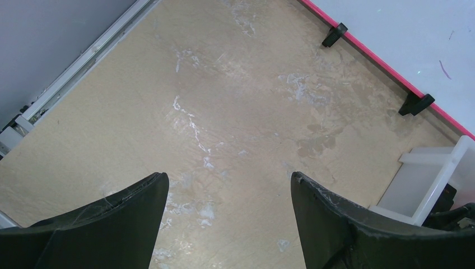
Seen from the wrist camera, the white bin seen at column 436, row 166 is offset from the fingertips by 24.0 centimeters to the right.
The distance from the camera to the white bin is 28.3 centimeters.
